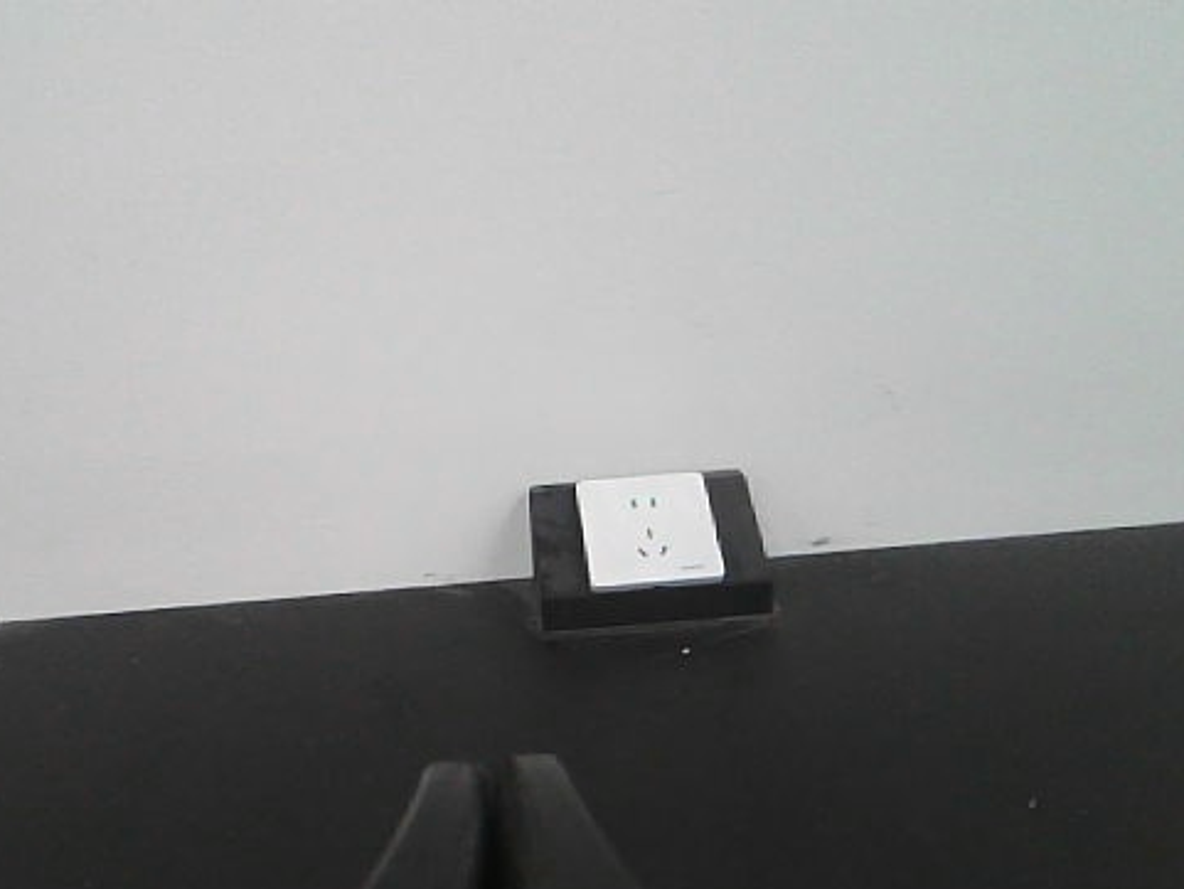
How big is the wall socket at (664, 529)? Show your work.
Actual size ≈ 8.5 cm
Edge pixels: (585, 537), (715, 524)
Size in pixels = √((715 - 585)² + (537 - 524)²) = 131 px
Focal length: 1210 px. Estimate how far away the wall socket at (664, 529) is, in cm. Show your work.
Distance from the camera = focal length · actual size / size in pixels = 1210 · 8.5 / 131 = 78.5 cm
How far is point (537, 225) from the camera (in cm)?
75.2
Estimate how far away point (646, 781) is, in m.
0.599
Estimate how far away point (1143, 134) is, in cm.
74.7
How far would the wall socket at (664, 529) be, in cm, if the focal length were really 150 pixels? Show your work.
Distance from the camera = focal length · actual size / size in pixels = 150 · 8.5 / 131 = 9.7 cm
